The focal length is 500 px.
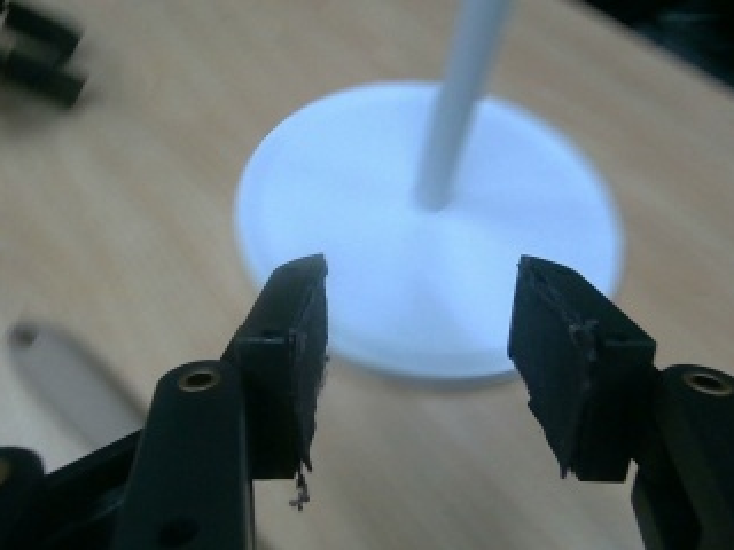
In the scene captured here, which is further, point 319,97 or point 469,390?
point 319,97

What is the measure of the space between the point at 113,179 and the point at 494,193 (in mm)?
222

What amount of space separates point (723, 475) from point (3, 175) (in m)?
0.352

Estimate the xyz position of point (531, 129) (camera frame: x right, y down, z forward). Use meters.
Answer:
(0.106, -0.095, 0.322)

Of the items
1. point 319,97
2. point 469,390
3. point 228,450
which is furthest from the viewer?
point 319,97

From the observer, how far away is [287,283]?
90 millimetres

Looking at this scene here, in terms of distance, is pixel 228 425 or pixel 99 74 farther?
pixel 99 74

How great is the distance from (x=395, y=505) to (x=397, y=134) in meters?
0.212

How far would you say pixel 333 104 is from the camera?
12.67 inches

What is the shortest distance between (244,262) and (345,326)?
0.069m

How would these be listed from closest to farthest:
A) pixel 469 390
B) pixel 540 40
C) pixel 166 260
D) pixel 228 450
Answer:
1. pixel 228 450
2. pixel 469 390
3. pixel 166 260
4. pixel 540 40

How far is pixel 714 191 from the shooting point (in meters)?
0.312

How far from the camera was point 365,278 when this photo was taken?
0.815 feet

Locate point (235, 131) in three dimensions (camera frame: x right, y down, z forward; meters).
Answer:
(-0.085, -0.092, 0.321)

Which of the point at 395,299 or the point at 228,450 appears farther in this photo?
the point at 395,299

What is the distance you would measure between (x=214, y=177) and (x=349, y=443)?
0.176m

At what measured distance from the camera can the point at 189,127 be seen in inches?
12.63

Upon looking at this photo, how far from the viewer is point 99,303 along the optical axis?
24.3 centimetres

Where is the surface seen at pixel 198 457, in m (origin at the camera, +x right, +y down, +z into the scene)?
(-0.019, 0.021, 0.056)

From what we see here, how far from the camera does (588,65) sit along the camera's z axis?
1.263 feet

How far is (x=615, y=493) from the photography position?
204 millimetres

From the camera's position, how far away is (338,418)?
0.710 ft

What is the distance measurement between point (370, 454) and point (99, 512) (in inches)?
6.17
